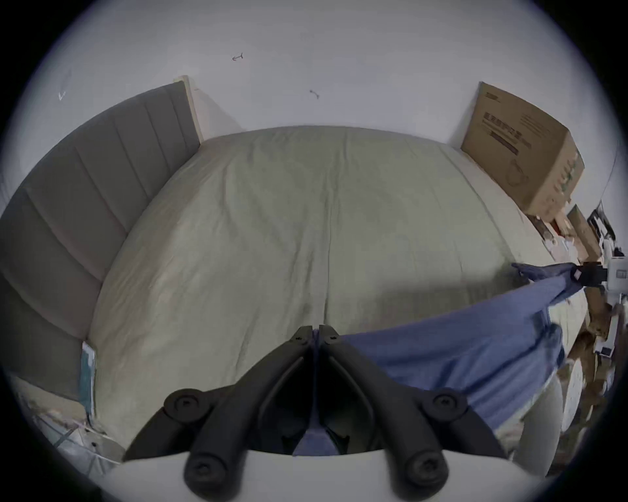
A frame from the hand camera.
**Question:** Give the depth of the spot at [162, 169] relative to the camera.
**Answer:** The camera is 47.5 centimetres from the spot at [162, 169].

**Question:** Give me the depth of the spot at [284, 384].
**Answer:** 6.1 centimetres, roughly.

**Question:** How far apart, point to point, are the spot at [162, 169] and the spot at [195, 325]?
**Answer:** ~59.9 centimetres

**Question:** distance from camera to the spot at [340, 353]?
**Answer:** The spot at [340, 353] sits about 7.6 centimetres away.

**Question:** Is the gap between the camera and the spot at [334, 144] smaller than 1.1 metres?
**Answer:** Yes.

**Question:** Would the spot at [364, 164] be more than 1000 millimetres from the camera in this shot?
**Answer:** No.

